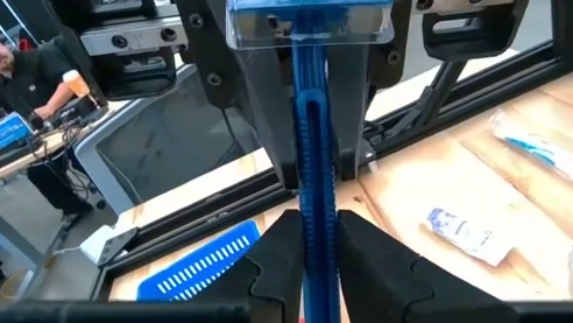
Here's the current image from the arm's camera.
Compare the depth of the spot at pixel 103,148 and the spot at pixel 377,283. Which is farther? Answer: the spot at pixel 103,148
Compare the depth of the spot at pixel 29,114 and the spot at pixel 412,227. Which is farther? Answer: the spot at pixel 29,114
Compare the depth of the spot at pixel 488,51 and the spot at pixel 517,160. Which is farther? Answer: the spot at pixel 517,160
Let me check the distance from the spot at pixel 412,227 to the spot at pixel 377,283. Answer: approx. 36.2 cm
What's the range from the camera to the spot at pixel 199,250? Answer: approx. 44.0 cm
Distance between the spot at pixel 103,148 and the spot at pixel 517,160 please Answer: approx. 71.6 cm
